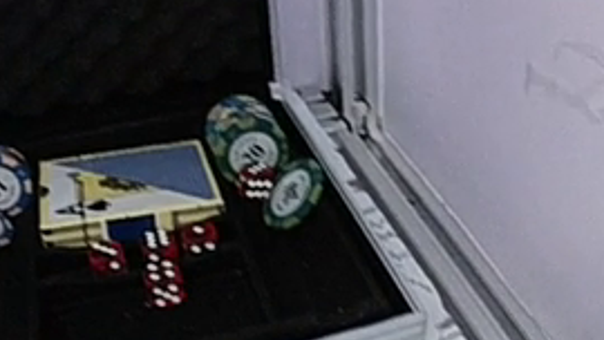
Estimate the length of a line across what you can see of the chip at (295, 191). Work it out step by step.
True size ≈ 3.8 cm
Opposite edges: (278, 227), (312, 159)
Size in the image = √((312 − 278)² + (227 − 159)²) = 76 px
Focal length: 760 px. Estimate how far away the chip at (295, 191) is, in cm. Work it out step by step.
Depth = focal length × true size / size in the image = 760 × 3.8 / 76 = 38.0 cm
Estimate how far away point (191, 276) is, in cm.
34.9
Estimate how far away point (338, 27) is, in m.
0.53
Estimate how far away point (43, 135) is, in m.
0.42
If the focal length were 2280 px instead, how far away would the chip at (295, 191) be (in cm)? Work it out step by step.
Depth = focal length × true size / size in the image = 2280 × 3.8 / 76 = 114.0 cm
